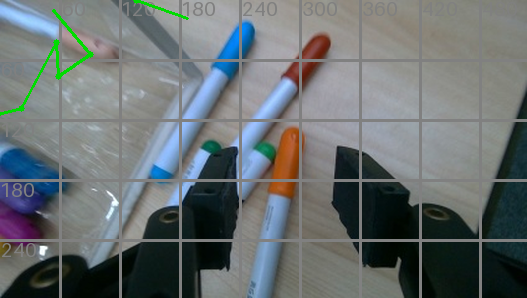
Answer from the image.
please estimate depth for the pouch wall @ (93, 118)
20.9 cm
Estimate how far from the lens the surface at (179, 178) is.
19.2 cm
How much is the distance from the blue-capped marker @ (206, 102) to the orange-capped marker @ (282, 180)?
7.7 cm
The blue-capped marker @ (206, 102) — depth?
19.2 cm
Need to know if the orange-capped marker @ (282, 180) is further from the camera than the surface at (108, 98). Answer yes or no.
no
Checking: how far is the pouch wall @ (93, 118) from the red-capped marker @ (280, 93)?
14.6 cm
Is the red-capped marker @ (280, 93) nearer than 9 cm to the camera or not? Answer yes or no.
no
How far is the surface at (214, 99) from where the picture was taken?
19.6 cm
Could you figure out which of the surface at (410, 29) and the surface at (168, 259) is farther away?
the surface at (410, 29)
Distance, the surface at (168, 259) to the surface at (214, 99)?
15.3 cm
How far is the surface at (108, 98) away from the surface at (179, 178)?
9.0 cm
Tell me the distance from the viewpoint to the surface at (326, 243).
17.5 cm
